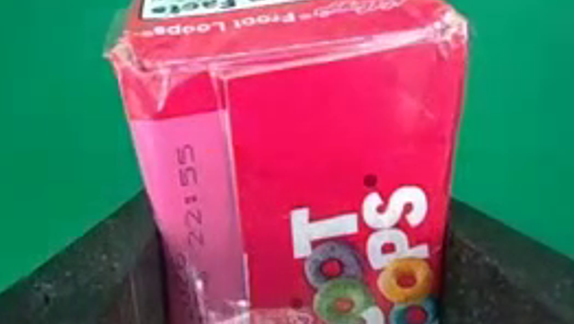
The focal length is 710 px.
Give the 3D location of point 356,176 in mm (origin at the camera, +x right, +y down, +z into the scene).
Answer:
(8, 1, 84)

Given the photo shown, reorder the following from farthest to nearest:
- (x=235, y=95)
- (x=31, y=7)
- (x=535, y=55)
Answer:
(x=535, y=55) > (x=31, y=7) > (x=235, y=95)

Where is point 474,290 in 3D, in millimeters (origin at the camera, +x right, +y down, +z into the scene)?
(22, 15, 87)

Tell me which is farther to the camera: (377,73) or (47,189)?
(47,189)

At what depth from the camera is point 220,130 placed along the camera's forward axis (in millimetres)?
80

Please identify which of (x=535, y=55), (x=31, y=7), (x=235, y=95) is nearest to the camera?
(x=235, y=95)

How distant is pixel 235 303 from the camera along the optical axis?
8.9cm

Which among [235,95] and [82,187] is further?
[82,187]

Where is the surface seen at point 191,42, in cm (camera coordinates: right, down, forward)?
(-1.1, -1.4, 8.1)

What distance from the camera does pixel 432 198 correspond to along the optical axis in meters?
0.088

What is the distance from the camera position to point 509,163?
0.325 m

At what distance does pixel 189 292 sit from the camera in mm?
89

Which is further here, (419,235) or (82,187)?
(82,187)

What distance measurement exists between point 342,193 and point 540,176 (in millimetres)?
264

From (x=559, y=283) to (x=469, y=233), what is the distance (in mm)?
15

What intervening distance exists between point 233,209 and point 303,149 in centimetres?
1.1

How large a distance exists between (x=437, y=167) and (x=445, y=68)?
0.012 m

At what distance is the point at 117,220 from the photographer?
0.092 metres

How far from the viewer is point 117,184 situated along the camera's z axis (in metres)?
0.303

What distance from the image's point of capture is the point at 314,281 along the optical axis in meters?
0.089

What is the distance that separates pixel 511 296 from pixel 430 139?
1.9 cm

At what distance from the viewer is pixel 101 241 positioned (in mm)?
84
